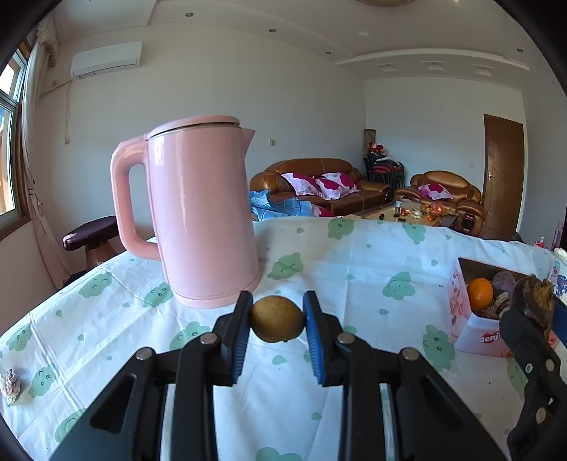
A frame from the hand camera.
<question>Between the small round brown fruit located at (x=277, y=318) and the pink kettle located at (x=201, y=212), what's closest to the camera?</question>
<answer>The small round brown fruit.</answer>
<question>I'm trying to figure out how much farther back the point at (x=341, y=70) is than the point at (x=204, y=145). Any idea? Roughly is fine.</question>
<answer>Roughly 2.88 m.</answer>
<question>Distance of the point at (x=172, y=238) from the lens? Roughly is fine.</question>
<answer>Roughly 0.24 m.</answer>
